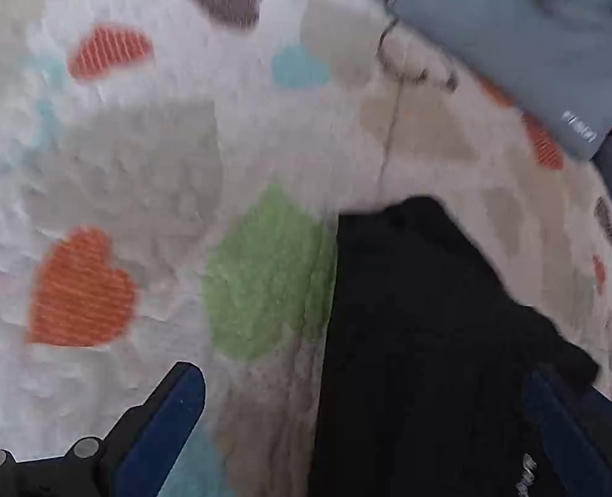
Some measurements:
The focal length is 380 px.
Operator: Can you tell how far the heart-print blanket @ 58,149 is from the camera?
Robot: 0.173m
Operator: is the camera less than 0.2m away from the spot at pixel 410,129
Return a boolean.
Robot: False
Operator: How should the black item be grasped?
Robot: Pinch a fold or edge gently.
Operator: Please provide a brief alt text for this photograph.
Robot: A gripper with two dark fingers is positioned over a bed-like surface covered in a colourful patterned textile, with a black cloth item lying on it.
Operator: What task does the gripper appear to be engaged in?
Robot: The gripper appears to be approaching or handling a piece of black fabric.
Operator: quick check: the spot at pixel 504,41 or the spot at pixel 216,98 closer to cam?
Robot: The spot at pixel 216,98
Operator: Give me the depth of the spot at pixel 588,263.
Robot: 0.355m
